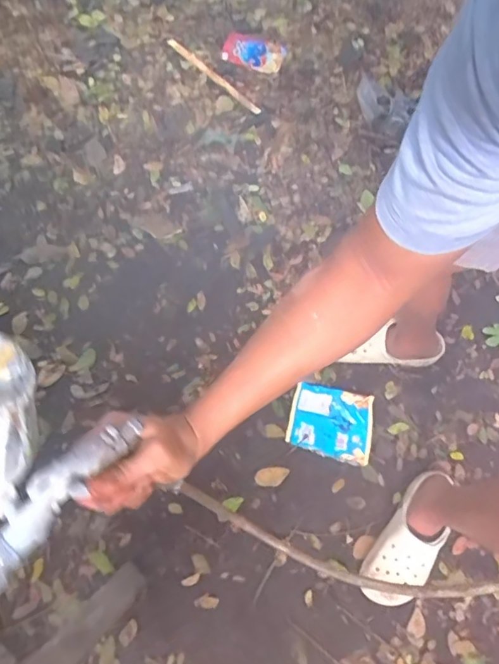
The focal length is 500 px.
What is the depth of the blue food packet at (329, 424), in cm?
104.5
